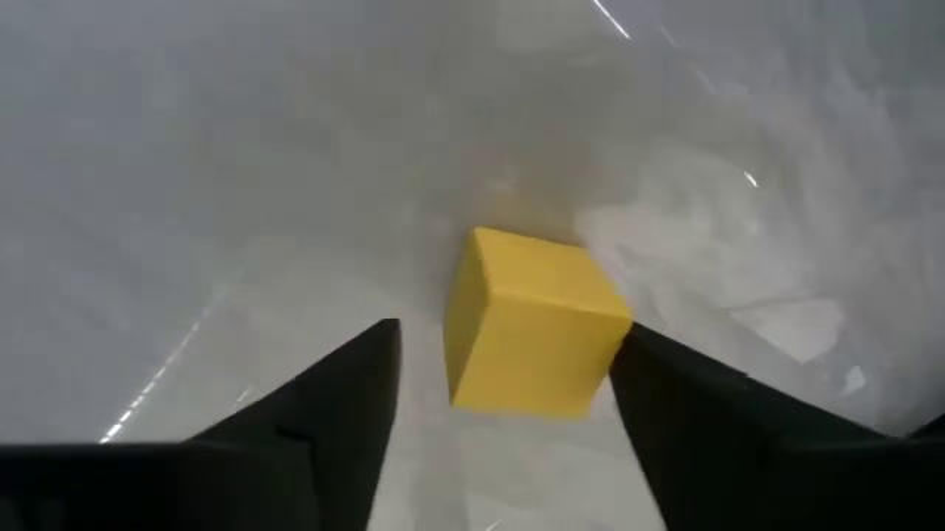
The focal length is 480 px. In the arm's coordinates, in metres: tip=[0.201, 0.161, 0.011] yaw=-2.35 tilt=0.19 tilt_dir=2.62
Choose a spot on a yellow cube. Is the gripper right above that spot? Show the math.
Yellow cube: at (535, 320)
Going straight down, the gripper lands at: (515, 344)
Offset right in the image ≈ 0.001 m
Offset up in the image ≈ 0.018 m
Image right, in the arm's axes = (cos(yaw), sin(yaw)) = (cos(-2.35), sin(-2.35)) = (-0.703, -0.711)
Image up, in the arm's axes = (-sin(yaw), cos(yaw)) = (0.711, -0.703)
Move = offset right × image right + offset up × image up = 0.001 × (-0.703, -0.711) + 0.018 × (0.711, -0.703) = (0.012, -0.013) m
Target = tip + move = (0.201, 0.161) + (0.012, -0.013) = (0.213, 0.148) m
Length of the move = √(0.012² + (-0.013)²) = 0.018 m
Lined up (within 0.02 m)? 0.018 < 0.02, so yes
